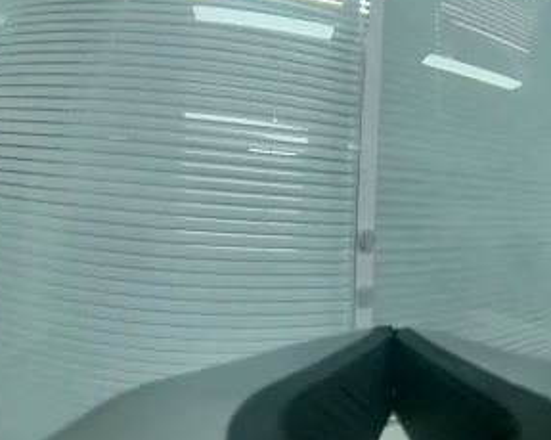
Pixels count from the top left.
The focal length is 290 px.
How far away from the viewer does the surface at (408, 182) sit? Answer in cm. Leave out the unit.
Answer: 49.2
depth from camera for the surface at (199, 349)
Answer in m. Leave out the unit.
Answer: 0.501
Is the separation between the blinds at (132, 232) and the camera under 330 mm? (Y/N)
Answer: N
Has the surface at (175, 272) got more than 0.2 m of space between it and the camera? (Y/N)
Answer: Y
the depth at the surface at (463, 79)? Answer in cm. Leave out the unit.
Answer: 48.6
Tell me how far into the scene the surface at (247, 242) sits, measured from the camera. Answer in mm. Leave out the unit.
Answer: 500
